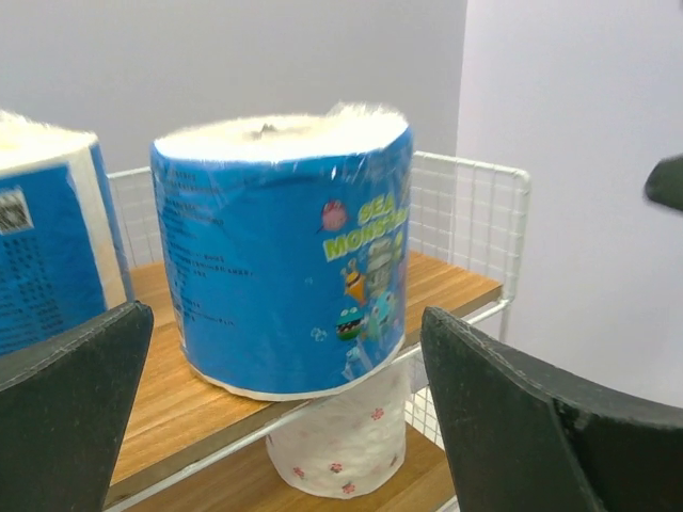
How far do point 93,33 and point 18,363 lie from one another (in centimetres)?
36.9

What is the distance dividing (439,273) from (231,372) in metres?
0.161

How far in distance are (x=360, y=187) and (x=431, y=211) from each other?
0.501m

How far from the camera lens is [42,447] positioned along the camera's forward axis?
0.083 metres

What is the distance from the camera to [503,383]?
0.093 meters

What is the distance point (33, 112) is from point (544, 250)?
23.04 inches

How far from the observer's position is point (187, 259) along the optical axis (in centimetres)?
17.9

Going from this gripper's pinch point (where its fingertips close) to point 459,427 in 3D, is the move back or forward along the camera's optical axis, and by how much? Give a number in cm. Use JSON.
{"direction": "back", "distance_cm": 3.1}

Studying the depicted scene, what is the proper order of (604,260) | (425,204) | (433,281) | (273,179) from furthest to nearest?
(425,204)
(604,260)
(433,281)
(273,179)

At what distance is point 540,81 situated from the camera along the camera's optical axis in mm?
562

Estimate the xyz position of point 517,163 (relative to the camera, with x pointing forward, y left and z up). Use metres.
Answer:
(0.611, -0.222, 0.118)

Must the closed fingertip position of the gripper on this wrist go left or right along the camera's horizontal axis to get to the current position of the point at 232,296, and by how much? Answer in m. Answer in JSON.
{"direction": "left", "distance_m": 0.023}

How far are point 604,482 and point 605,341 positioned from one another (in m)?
0.609

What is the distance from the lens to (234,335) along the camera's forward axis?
18.1 centimetres

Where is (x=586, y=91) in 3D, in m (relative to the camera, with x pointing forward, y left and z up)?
(0.527, -0.265, 0.179)

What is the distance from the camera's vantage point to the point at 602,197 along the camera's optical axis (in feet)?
1.790

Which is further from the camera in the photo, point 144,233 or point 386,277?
point 144,233

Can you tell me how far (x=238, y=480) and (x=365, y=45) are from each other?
1.526 ft

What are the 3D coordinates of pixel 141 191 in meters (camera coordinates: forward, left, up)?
(0.325, 0.146, 0.047)

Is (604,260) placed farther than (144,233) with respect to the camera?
Yes

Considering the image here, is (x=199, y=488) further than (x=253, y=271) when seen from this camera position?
Yes

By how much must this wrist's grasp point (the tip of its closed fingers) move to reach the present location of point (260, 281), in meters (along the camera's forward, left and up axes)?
(0.022, 0.011, 0.010)

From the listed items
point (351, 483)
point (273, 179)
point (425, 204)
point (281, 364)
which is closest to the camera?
point (273, 179)

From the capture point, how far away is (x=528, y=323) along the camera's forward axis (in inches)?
26.43

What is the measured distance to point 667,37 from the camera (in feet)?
1.519

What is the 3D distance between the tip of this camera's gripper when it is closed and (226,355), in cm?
5.3

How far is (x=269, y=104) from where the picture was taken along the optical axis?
47.6 cm
